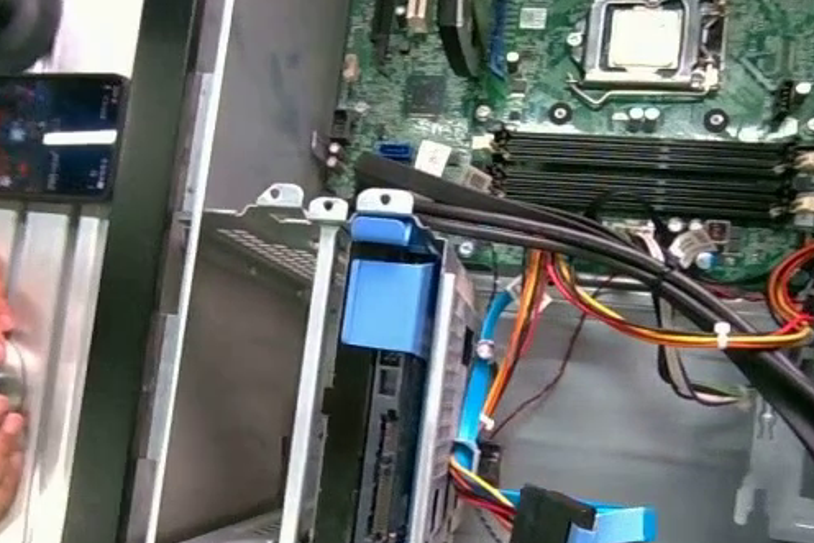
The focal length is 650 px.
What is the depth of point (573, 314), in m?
0.34
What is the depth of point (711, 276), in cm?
31.1
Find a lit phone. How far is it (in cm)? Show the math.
Position in the image: (13, 132)
Edge pixels: (16, 76), (16, 197)
Apparent span = 197 - 76 = 121 px
Actual span ≈ 8.0 cm
Distance = focal length * actual span / apparent span = 650 * 8.0 / 121 = 43.0 cm
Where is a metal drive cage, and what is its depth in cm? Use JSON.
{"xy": [309, 458], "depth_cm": 20.2}
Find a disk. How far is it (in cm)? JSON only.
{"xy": [381, 440], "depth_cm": 19.9}
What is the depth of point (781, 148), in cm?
30.3
